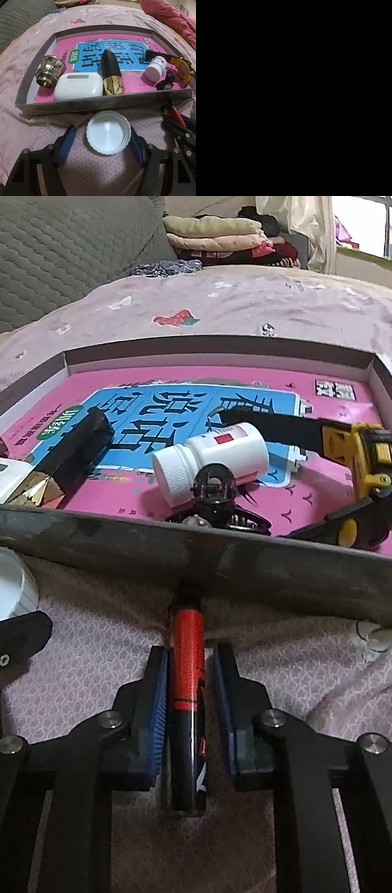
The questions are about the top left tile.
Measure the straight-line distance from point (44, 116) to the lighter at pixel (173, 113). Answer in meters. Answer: Straight-line distance, point (44, 116) to the lighter at pixel (173, 113): 0.172 m.
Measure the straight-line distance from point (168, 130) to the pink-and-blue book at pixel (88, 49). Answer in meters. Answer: Straight-line distance, point (168, 130) to the pink-and-blue book at pixel (88, 49): 0.200 m.
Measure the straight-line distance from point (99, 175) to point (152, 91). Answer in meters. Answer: Straight-line distance, point (99, 175) to point (152, 91): 0.106 m.
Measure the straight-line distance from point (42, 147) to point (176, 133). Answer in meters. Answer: Straight-line distance, point (42, 147) to point (176, 133): 0.172 m.
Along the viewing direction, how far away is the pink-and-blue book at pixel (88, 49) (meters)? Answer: The range from the camera to the pink-and-blue book at pixel (88, 49) is 0.174 m.
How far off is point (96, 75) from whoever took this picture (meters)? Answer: From the viewpoint of this photo, point (96, 75) is 0.108 m away.
